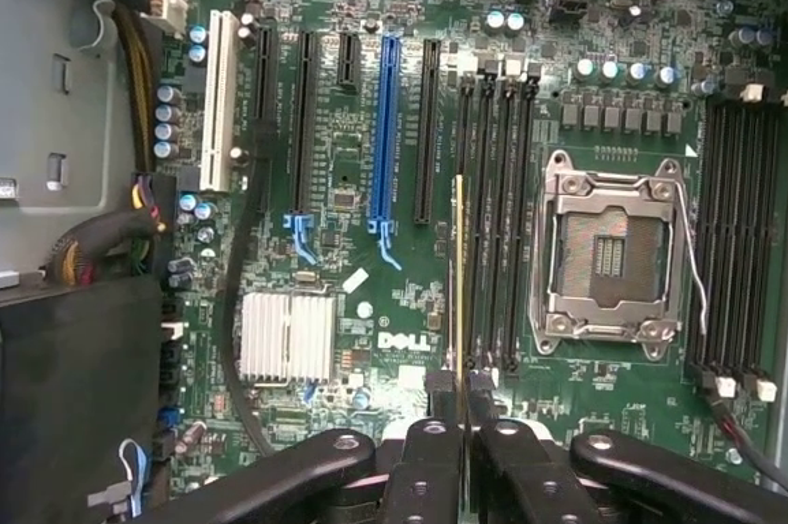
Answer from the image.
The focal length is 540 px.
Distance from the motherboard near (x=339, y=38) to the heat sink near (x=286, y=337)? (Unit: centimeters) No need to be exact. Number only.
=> 15
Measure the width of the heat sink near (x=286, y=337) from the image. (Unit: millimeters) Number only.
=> 45
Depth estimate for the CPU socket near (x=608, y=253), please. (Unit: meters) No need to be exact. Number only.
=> 0.27
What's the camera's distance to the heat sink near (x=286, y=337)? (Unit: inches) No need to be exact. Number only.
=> 11
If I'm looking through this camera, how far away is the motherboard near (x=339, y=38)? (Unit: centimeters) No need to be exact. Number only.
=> 27
